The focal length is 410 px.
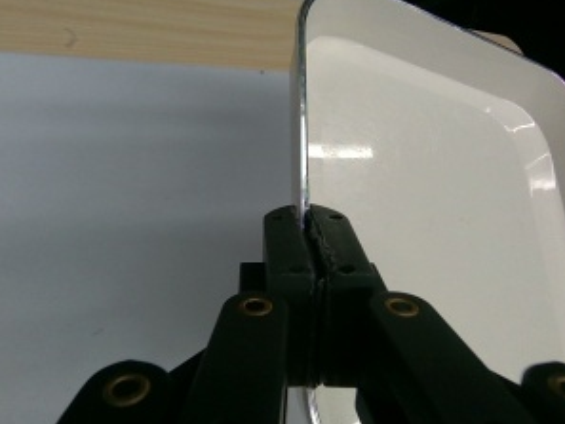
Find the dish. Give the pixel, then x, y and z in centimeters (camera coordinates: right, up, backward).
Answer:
[453, 194], at (6.8, 0.7, -16.6)

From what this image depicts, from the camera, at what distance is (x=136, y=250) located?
0.193 m

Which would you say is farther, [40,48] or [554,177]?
[40,48]

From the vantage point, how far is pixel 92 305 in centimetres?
17.6

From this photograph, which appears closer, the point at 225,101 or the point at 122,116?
the point at 122,116

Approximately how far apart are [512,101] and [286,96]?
0.135 meters

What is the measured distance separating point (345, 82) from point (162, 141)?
10.8 cm

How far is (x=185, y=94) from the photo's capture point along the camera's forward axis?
0.239m

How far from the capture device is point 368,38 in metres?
0.167

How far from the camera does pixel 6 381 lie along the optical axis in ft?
0.500

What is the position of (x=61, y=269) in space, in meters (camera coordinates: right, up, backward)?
(-0.096, -0.025, -0.176)

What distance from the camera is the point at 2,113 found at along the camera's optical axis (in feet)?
0.618

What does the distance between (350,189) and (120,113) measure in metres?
0.139

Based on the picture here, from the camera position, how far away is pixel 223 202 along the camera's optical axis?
22.4cm

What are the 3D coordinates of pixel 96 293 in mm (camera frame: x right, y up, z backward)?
(-82, -36, -178)

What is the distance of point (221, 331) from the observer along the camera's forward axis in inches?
2.50

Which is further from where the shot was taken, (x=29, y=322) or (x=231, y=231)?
(x=231, y=231)

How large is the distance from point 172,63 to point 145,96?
0.139 feet
